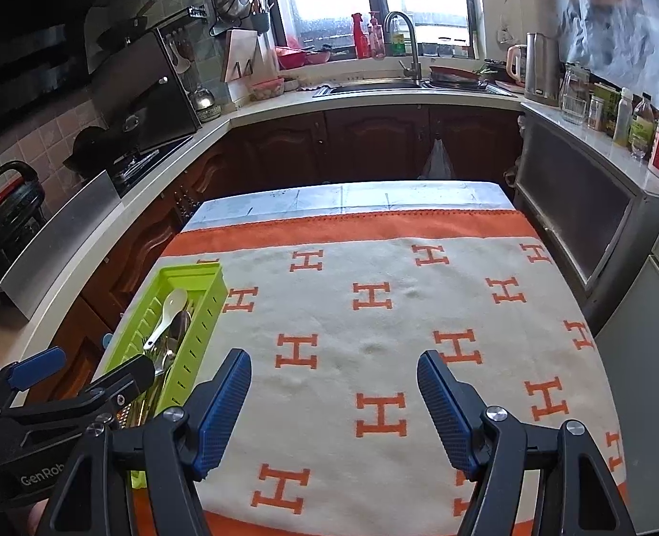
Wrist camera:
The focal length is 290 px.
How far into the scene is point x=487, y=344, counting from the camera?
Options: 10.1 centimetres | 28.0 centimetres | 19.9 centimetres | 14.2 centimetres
28.0 centimetres
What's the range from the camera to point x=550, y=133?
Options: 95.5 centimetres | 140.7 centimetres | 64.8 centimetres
64.8 centimetres
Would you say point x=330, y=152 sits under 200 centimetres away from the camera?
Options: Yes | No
Yes
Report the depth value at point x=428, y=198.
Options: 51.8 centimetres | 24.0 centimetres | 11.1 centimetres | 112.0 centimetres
51.8 centimetres
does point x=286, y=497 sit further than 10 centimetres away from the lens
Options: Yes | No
Yes
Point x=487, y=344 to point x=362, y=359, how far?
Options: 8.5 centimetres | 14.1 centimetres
14.1 centimetres
